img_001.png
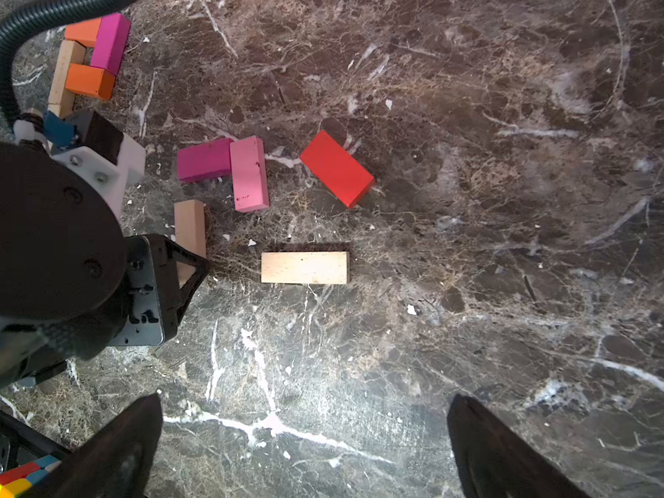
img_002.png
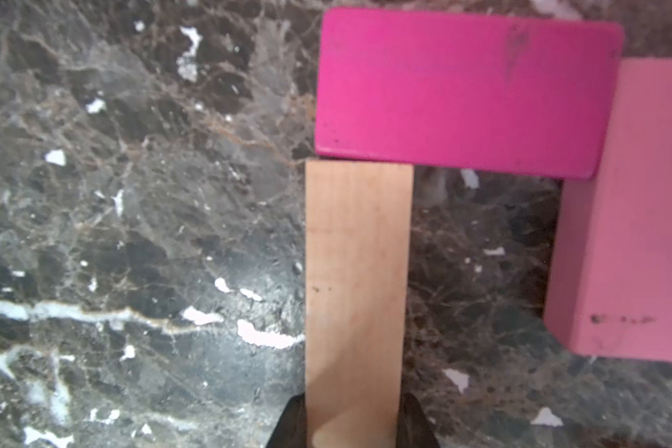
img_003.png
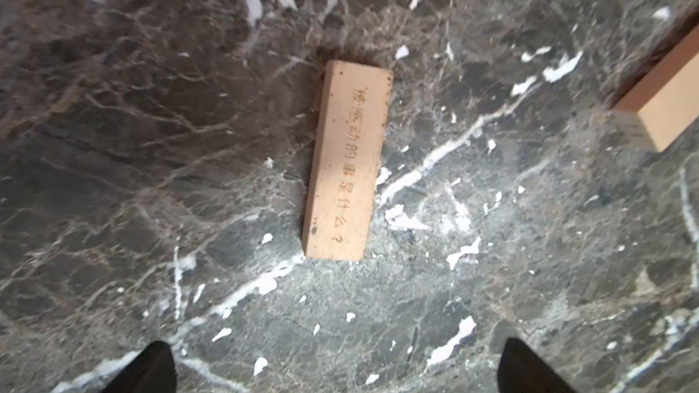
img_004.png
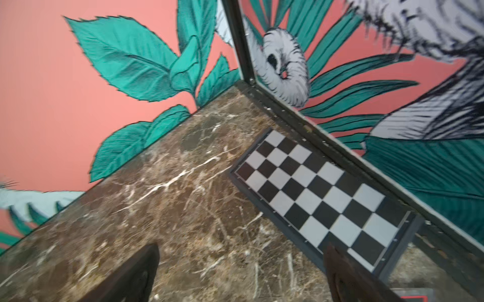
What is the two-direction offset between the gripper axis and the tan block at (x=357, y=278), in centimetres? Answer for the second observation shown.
right 0.2 / up 4.3
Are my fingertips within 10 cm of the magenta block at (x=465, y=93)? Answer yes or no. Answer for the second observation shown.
Yes
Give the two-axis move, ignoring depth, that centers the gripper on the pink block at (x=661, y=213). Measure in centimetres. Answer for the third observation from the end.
right 6.6 / up 5.9
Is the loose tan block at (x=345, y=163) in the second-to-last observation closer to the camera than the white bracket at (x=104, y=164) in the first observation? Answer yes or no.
Yes
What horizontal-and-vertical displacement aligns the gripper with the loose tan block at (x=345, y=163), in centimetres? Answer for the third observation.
right 0.5 / up 0.9
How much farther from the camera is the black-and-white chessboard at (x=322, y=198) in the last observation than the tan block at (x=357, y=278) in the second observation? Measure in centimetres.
17.3
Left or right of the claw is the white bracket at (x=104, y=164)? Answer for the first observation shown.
left
